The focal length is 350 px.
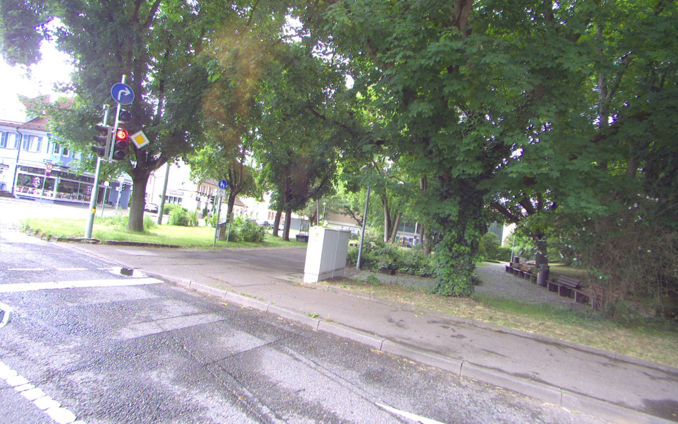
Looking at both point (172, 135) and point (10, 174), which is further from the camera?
point (10, 174)

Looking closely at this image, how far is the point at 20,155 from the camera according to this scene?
121 ft

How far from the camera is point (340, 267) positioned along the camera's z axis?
9937mm

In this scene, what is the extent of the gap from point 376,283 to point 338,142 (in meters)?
3.93

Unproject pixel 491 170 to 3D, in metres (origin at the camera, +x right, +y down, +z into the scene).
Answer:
(3.59, -1.16, 8.32)

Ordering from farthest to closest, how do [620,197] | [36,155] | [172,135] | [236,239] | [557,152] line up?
[36,155] → [236,239] → [172,135] → [620,197] → [557,152]

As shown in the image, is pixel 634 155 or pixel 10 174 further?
pixel 10 174

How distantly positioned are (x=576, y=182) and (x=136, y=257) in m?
10.4

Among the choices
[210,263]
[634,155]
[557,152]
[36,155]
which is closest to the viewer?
[557,152]

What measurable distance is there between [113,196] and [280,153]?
3427cm

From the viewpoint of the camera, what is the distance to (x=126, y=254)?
9575 mm

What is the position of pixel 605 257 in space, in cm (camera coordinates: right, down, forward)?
(587, 76, 772)

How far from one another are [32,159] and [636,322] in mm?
49596

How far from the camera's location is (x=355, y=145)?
992 centimetres

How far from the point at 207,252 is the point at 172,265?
4718mm

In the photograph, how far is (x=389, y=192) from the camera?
7736 mm

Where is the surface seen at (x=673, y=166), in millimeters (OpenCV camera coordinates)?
(8452, -1334, 8849)

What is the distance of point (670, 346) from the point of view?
20.8ft

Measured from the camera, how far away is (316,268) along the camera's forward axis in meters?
8.33

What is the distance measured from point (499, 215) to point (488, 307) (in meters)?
26.0

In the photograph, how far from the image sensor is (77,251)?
29.2 ft

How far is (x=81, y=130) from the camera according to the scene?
14.6 m
